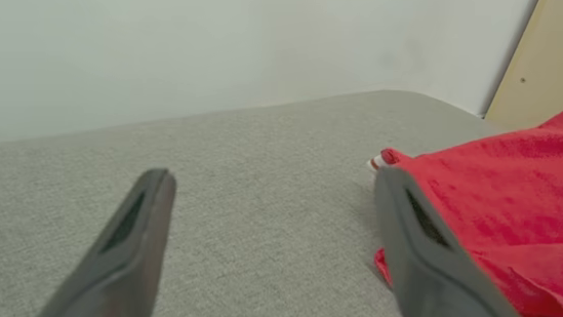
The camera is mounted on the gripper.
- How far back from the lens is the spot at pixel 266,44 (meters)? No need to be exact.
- Roughly 0.77m.
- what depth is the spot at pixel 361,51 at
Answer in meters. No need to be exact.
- That's 0.94m.
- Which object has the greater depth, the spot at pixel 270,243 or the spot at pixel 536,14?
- The more distant is the spot at pixel 536,14.
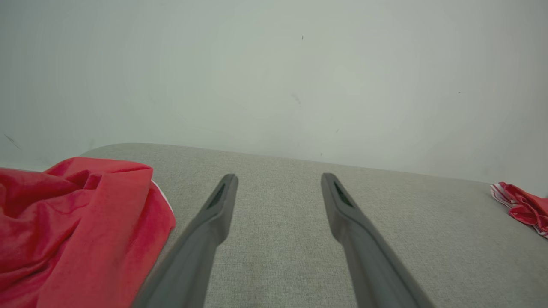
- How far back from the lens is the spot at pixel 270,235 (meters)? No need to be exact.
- Roughly 0.23m.
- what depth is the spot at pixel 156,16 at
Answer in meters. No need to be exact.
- That's 0.51m.
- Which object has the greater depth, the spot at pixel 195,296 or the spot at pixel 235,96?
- The more distant is the spot at pixel 235,96.
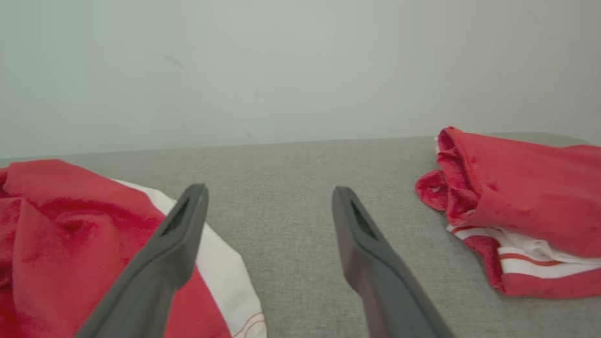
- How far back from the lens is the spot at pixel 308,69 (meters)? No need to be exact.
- Roughly 0.62m.
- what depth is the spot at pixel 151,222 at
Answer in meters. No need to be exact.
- That's 0.24m.
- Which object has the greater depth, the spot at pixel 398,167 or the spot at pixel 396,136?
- The more distant is the spot at pixel 396,136.
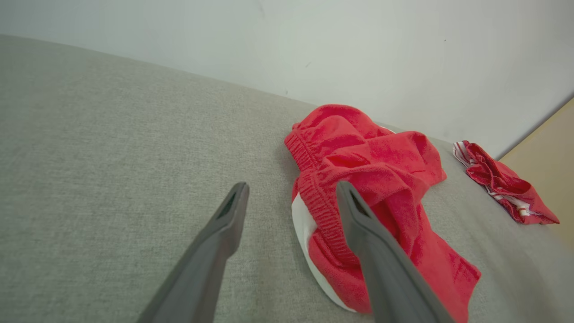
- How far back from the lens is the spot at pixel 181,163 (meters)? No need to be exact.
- Roughly 0.17m.
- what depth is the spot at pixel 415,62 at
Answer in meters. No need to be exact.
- That's 0.66m.
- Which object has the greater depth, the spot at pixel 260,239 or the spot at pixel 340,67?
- The more distant is the spot at pixel 340,67.
